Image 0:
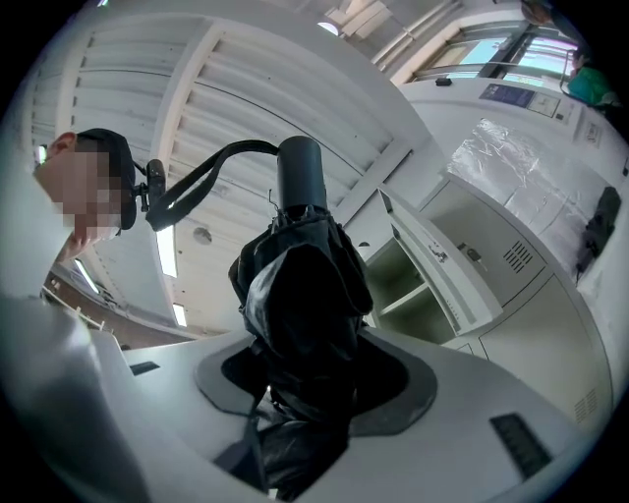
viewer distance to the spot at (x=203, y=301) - 2.62 m.
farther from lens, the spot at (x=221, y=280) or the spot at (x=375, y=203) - The spot at (x=221, y=280).
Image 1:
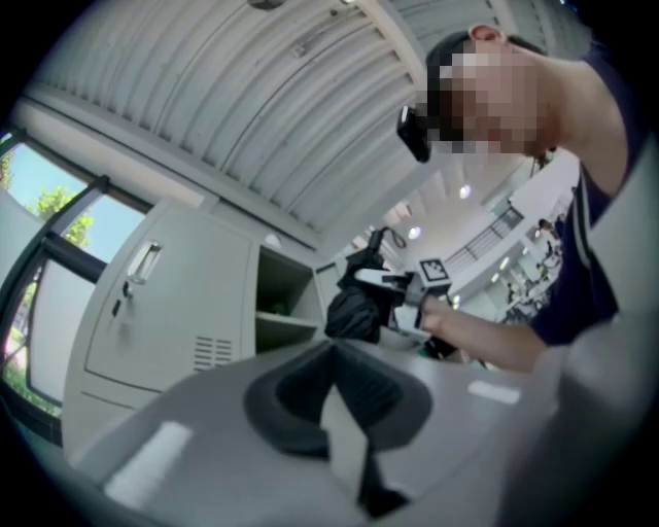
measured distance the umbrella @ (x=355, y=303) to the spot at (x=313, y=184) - 1.43 m.
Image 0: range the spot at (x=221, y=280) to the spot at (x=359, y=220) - 2.34 m.
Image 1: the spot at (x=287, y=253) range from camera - 0.57 m.
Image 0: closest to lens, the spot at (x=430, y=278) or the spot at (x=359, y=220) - The spot at (x=430, y=278).
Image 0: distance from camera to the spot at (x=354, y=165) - 1.34 m.
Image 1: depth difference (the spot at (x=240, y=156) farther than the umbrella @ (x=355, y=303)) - 0.76 m.
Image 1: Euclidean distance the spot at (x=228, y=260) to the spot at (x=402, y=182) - 1.58 m.
